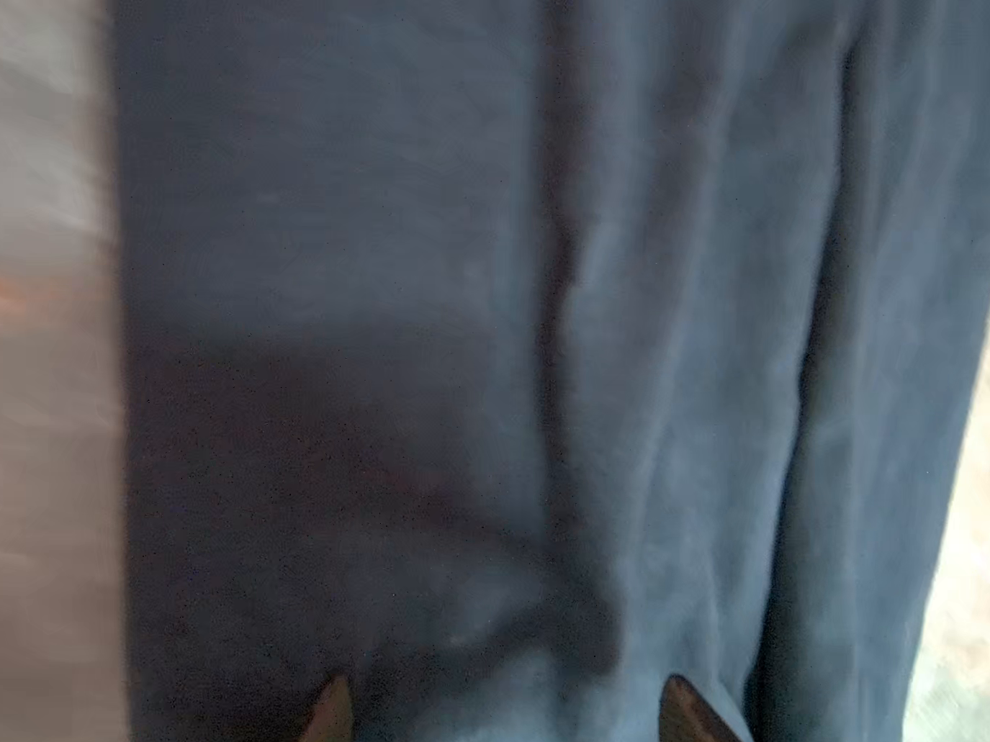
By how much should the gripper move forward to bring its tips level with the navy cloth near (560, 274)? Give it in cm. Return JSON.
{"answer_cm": 3.9}

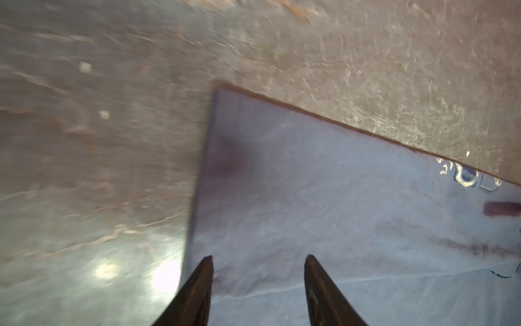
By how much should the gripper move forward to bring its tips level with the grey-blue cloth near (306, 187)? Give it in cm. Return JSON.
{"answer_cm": 8.2}

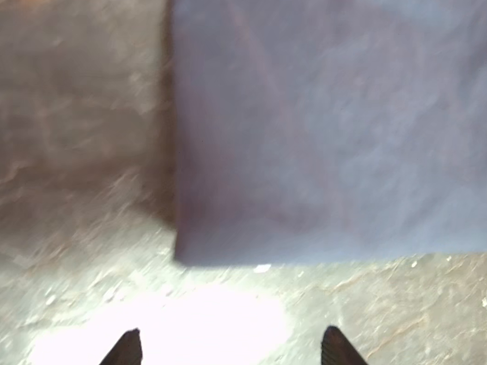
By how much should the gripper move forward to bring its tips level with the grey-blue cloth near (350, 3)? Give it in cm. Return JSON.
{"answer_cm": 14.9}

